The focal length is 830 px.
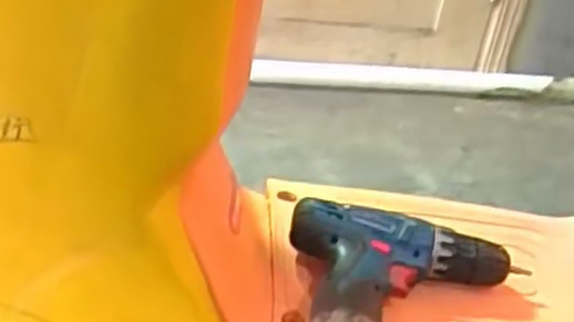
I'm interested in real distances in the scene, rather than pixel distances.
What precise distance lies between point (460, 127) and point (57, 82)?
102.8 cm

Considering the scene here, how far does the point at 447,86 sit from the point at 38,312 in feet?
3.49

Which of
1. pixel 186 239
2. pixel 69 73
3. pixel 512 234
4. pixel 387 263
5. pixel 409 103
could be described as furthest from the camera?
pixel 409 103

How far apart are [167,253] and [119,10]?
0.571 feet

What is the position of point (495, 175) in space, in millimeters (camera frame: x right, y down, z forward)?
(340, 23, 1344)

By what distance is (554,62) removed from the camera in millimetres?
1605

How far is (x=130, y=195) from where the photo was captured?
0.53 m

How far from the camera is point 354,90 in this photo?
1439 mm

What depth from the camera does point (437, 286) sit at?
67.3cm

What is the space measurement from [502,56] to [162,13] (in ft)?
3.92

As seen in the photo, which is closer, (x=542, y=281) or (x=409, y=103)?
(x=542, y=281)

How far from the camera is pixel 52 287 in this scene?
1.803 ft

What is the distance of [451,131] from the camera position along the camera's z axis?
1.39 m

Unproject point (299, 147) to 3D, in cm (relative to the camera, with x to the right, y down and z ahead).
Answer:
(2.0, -2.1, 130.2)

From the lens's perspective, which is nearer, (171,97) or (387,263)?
(171,97)

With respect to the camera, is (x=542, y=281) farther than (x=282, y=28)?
No

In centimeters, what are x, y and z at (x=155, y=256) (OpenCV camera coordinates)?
(-8.7, 6.3, 55.4)

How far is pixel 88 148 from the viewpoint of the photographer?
0.50 metres

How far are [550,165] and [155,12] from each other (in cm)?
103.7

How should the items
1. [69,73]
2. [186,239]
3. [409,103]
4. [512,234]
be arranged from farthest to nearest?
[409,103] > [512,234] > [186,239] > [69,73]

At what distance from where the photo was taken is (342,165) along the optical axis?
1309 millimetres

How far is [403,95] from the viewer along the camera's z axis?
1.45 metres

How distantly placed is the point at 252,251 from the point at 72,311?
15.7 centimetres
